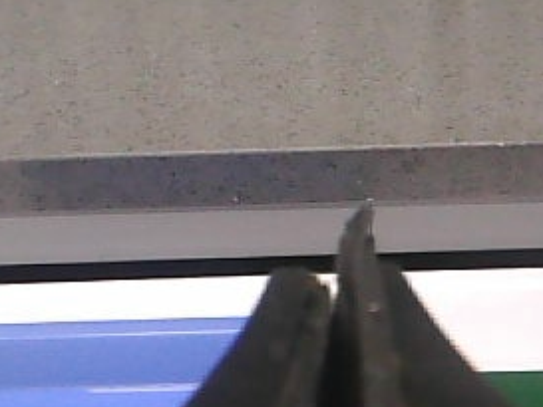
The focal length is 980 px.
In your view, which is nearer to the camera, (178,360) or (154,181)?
(178,360)

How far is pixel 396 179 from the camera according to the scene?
594mm

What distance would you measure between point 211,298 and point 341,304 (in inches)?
20.46

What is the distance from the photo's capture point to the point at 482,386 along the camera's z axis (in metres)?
0.09

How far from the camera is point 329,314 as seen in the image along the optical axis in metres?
0.10

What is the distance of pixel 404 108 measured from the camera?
24.51 inches

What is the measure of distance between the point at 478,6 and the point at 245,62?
20.2cm

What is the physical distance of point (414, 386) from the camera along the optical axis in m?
0.08

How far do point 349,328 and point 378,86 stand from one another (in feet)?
1.85

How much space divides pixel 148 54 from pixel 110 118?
0.333 feet

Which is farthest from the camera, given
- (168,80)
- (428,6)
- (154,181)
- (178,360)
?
(428,6)

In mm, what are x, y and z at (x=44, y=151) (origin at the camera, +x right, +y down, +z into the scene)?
(-137, -32, 606)

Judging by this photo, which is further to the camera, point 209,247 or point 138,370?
point 209,247

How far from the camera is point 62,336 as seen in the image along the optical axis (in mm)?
552

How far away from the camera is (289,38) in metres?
0.73

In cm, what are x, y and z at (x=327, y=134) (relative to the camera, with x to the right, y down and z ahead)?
(3.4, -4.3, 59.9)

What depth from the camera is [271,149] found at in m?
0.59

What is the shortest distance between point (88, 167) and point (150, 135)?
42mm

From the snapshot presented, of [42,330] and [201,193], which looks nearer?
[42,330]

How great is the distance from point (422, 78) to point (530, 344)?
19.4 cm

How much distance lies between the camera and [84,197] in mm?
615

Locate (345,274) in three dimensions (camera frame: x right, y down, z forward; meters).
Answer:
(0.008, 0.008, 0.110)

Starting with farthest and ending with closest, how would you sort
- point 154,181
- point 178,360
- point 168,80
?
point 168,80 > point 154,181 > point 178,360
